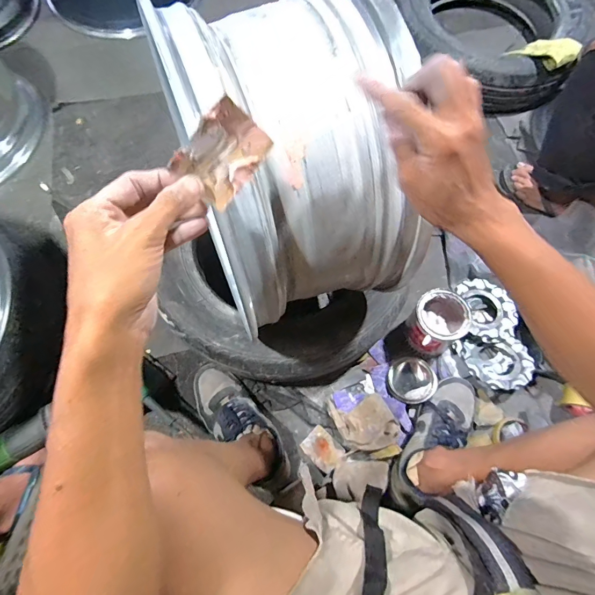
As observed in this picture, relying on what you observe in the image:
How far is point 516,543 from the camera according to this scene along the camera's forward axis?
0.41 meters

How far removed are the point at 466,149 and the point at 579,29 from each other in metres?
1.01

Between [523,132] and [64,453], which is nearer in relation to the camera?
[64,453]

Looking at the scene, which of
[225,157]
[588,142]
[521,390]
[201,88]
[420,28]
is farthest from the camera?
[420,28]

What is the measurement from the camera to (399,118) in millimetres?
307

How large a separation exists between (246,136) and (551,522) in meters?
0.53

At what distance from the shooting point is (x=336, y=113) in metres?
0.38

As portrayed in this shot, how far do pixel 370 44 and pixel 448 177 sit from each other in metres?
0.18

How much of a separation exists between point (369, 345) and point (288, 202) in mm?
369

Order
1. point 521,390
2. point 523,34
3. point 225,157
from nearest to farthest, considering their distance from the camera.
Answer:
point 225,157 → point 521,390 → point 523,34

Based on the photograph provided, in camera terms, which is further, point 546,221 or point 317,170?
point 546,221

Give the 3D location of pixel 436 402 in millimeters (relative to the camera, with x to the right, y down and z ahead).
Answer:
(275, 207, 726)

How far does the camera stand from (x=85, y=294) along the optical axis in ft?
0.74

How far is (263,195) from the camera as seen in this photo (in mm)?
372

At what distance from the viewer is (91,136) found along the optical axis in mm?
972

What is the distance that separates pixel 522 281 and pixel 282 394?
53.1cm

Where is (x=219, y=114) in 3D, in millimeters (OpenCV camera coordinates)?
(-55, -129, 259)

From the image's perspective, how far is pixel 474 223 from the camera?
32.6 cm

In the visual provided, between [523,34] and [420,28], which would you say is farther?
[523,34]

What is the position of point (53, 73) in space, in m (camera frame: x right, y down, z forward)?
(-0.703, -0.646, 1.060)

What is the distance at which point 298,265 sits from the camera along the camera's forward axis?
451 millimetres

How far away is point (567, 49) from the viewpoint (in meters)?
0.85

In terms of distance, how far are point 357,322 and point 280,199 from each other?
32.8cm
